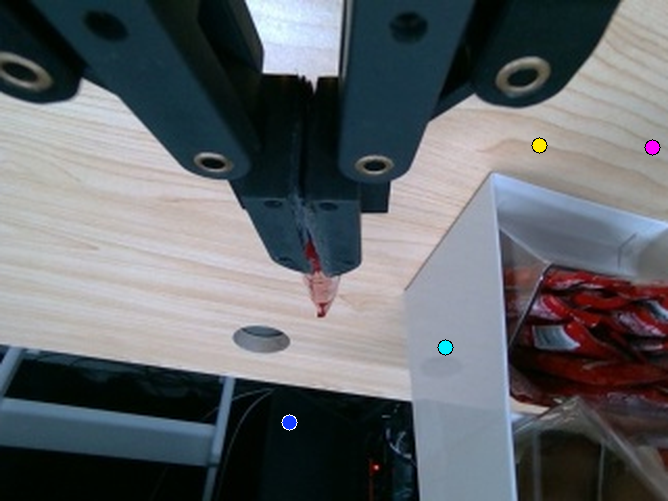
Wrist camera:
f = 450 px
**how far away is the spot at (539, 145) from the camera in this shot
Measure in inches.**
It's 9.4 inches away.

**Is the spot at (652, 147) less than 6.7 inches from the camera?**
no

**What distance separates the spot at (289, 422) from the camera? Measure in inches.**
The depth is 61.6 inches.

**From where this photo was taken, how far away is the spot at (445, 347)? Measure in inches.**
It's roughly 10.3 inches from the lens.

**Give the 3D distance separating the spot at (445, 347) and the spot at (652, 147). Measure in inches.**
Just about 6.3 inches.

